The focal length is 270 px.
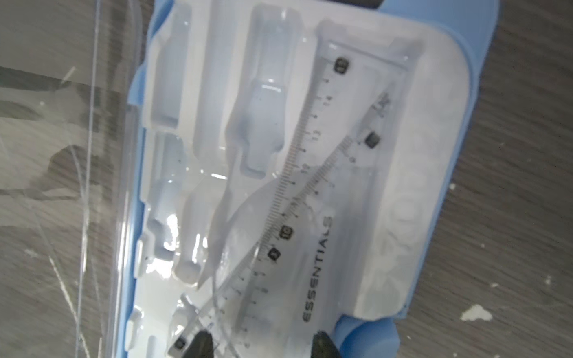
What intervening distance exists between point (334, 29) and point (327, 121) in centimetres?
2.4

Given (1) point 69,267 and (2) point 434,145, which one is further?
(1) point 69,267

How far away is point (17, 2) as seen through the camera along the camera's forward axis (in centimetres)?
10.3

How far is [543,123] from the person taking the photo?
100 millimetres

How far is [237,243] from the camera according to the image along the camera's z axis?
0.09 m

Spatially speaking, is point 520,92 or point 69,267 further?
point 69,267

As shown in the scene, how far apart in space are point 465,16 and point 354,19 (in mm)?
31

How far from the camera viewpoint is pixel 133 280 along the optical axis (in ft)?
0.33

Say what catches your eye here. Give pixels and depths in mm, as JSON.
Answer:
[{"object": "ruler", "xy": [315, 238], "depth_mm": 89}]

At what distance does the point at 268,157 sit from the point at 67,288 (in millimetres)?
117

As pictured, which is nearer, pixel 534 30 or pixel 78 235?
pixel 534 30

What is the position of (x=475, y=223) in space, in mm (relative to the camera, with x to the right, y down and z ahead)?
(70, 16, 106)

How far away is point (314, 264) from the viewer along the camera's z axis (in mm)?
90

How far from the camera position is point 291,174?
8.6 cm

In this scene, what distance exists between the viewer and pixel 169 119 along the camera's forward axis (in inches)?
3.41

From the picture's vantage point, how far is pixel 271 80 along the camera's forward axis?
0.08 metres

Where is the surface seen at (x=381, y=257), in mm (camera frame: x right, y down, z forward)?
(30, 23, 88)

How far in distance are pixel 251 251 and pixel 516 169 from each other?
97mm
